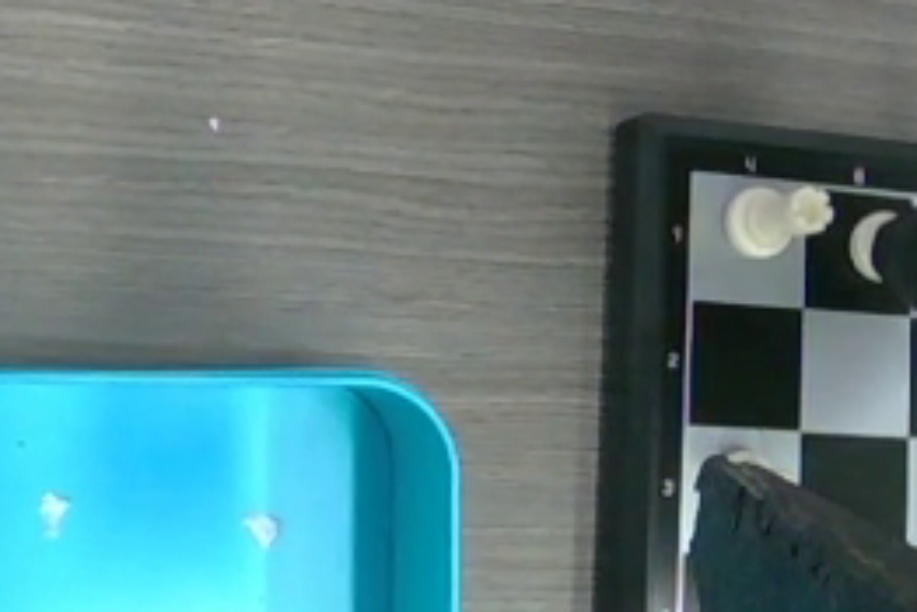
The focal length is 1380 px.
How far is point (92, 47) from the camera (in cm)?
33.0
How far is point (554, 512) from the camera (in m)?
0.35
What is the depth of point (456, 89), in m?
0.35
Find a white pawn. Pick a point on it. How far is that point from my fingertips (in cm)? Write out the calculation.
Where the fingertips would meet: at (294, 490), depth ≈ 14.9 cm
White pawn: at (768, 218), depth ≈ 34.7 cm
Forward = object depth - fingertip depth = 34.7 - 14.9 = 19.8 cm
Right of the fingertips ≈ 11.5 cm
Down from the fingertips ≈ -4.4 cm
Straight-line distance = √(forward² + right² + down²) = √(19.8² + 11.5² + (-4.4)²) = 23.3 cm
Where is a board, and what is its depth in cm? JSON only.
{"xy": [785, 365], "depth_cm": 34.8}
